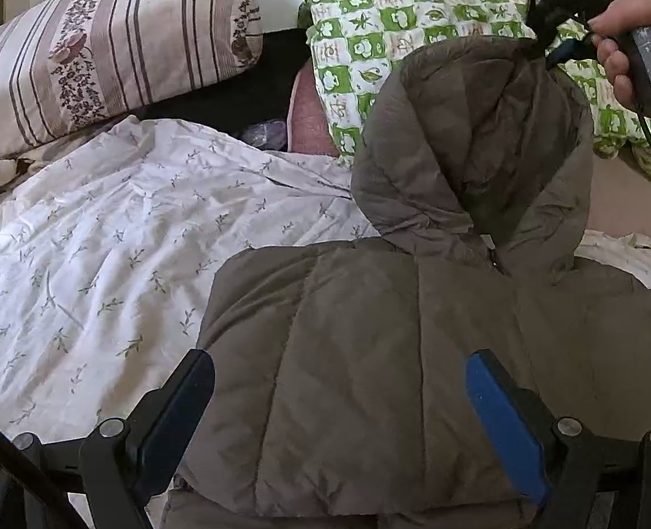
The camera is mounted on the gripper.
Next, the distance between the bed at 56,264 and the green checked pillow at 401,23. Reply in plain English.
roughly 0.480 metres
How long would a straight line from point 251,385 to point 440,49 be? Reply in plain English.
My estimate is 0.310 metres.
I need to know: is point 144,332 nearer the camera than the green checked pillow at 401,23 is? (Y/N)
Y
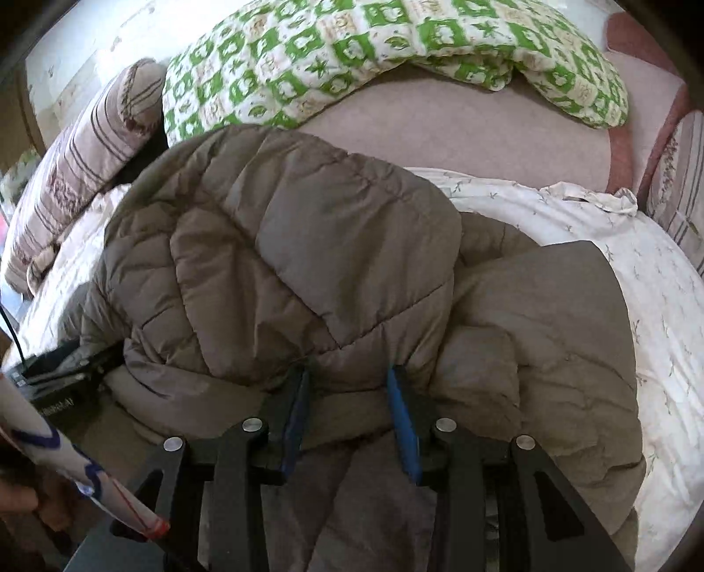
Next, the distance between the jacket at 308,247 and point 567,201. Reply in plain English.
roughly 0.368 metres
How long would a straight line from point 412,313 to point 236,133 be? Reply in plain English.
My estimate is 0.163 metres.
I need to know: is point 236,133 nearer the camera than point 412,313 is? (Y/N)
N
